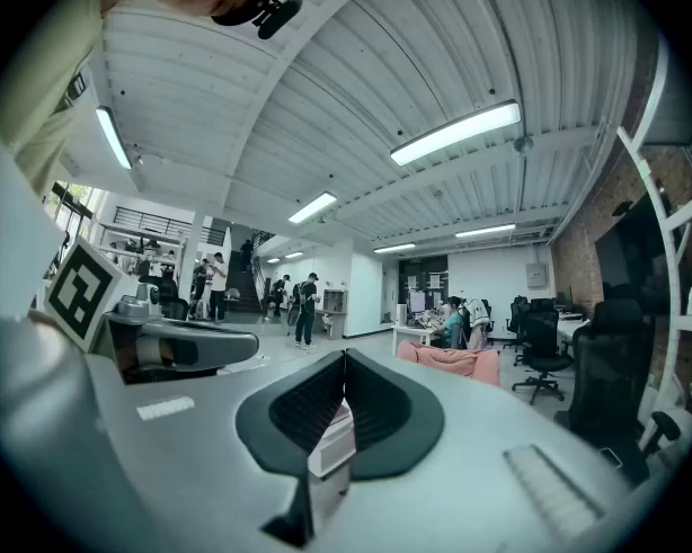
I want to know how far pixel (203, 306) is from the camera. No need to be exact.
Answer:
310 centimetres
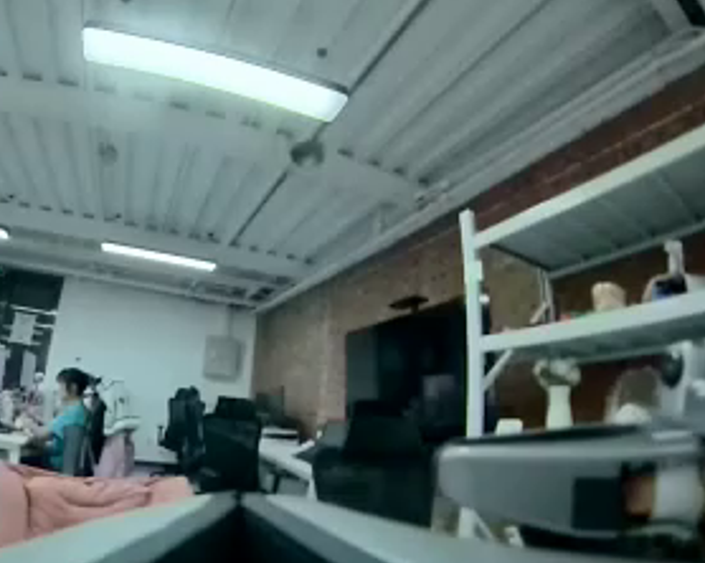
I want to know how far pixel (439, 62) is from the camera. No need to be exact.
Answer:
200 centimetres
